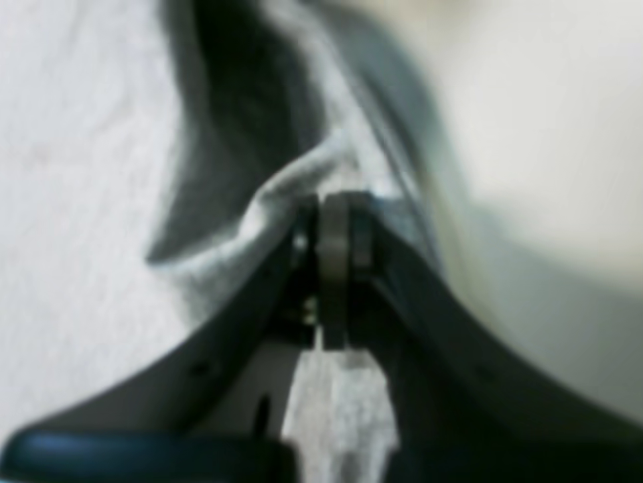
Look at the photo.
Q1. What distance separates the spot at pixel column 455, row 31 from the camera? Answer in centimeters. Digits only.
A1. 8.7

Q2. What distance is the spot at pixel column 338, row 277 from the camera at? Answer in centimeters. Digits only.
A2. 9.2

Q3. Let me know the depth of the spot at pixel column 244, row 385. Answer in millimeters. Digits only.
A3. 61

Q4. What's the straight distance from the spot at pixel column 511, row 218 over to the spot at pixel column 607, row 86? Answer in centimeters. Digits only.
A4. 3.4

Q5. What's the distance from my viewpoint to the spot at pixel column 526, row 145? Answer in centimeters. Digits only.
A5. 8.3

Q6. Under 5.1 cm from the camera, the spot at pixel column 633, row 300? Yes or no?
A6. No

